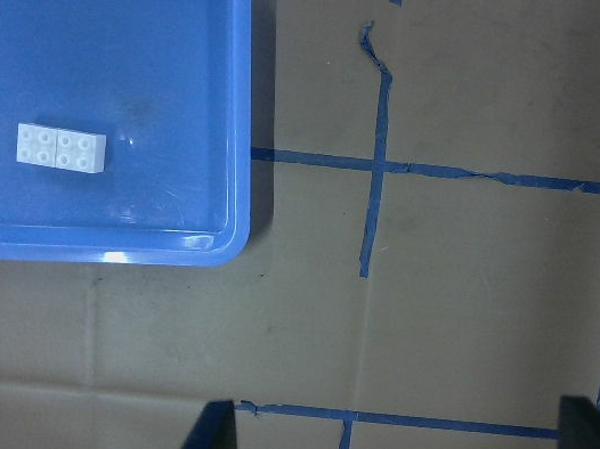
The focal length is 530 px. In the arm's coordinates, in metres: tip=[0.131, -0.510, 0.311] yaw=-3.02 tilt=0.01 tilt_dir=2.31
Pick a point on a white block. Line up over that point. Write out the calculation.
White block: at (37, 139)
Going straight down, the gripper lands at: (367, 241)
Gap right in the image ≈ -0.274 m
Gap up in the image ≈ 0.096 m
Image right, in the arm's axes = (cos(yaw), sin(yaw)) = (cos(-3.02), sin(-3.02)) = (-0.993, -0.121)
Image up, in the arm's axes = (-sin(yaw), cos(yaw)) = (0.121, -0.993)
Move = gap right × image right + gap up × image up = -0.274 × (-0.993, -0.121) + 0.096 × (0.121, -0.993) = (0.284, -0.062) m
New position = tip + move = (0.131, -0.510) + (0.284, -0.062) = (0.415, -0.572) m
Length of the move = √(0.284² + (-0.062)²) = 0.291 m
Lined up before moving (within 0.02 m)? 0.291 ≥ 0.02, so no
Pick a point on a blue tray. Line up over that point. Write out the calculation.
Blue tray: at (120, 42)
Going straight down, the gripper lands at: (367, 241)
Gap right in the image ≈ -0.204 m
Gap up in the image ≈ 0.175 m
Image right, in the arm's axes = (cos(yaw), sin(yaw)) = (cos(-3.02), sin(-3.02)) = (-0.993, -0.121)
Image up, in the arm's axes = (-sin(yaw), cos(yaw)) = (0.121, -0.993)
Move = gap right × image right + gap up × image up = -0.204 × (-0.993, -0.121) + 0.175 × (0.121, -0.993) = (0.224, -0.149) m
New position = tip + move = (0.131, -0.510) + (0.224, -0.149) = (0.355, -0.659) m
Length of the move = √(0.224² + (-0.149)²) = 0.269 m
Lined up before moving (within 0.02 m)? 0.269 ≥ 0.02, so no
